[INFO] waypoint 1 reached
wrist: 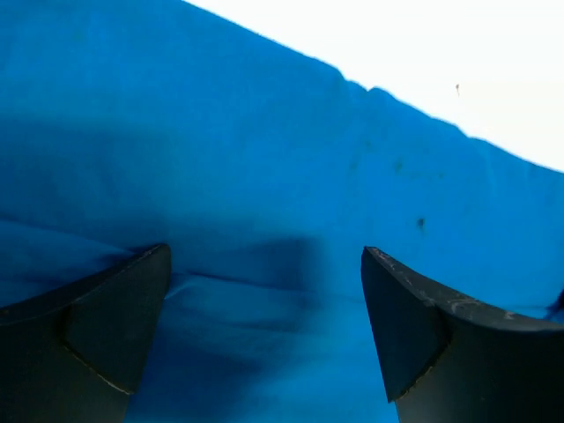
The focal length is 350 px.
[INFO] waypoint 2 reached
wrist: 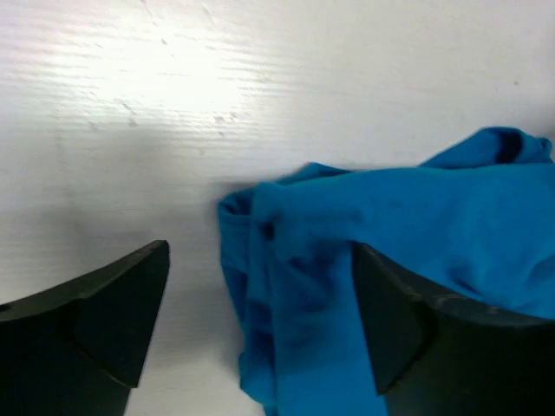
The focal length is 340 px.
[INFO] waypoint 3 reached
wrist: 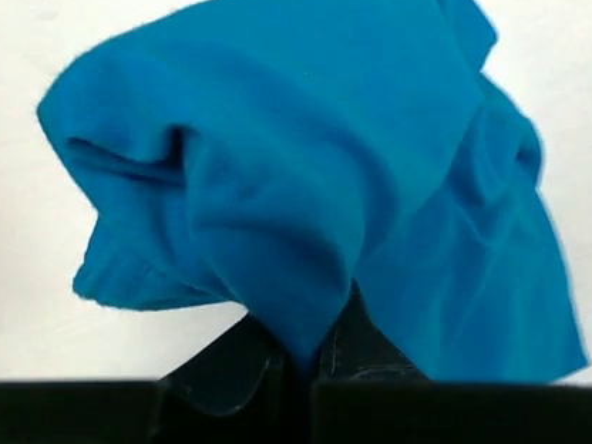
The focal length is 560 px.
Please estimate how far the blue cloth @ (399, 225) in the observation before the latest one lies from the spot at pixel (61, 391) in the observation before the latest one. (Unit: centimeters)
13.0 cm
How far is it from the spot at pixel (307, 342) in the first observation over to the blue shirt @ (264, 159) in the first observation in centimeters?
10.3 cm
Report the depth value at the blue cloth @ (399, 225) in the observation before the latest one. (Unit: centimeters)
14.8 cm
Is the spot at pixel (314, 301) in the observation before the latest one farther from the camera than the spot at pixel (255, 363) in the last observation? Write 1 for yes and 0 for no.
1
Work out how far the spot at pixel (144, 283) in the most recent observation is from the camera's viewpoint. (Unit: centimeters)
14.5 cm
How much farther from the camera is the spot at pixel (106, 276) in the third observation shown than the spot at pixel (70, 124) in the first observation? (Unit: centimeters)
2.8 cm
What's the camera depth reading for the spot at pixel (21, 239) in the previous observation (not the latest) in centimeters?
15.6 cm
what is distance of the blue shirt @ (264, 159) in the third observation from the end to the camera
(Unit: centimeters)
15.8 cm
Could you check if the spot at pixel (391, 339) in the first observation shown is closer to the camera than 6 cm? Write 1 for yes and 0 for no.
0
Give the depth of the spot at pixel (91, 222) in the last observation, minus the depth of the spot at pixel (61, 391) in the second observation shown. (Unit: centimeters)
22.9 cm
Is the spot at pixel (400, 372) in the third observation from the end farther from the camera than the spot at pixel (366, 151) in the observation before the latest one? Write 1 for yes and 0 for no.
0
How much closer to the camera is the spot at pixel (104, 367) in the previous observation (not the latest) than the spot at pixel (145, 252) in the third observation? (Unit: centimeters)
4.4 cm
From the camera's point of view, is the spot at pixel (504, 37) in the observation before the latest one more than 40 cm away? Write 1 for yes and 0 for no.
0
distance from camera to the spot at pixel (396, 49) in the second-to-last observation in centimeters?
20.1 cm
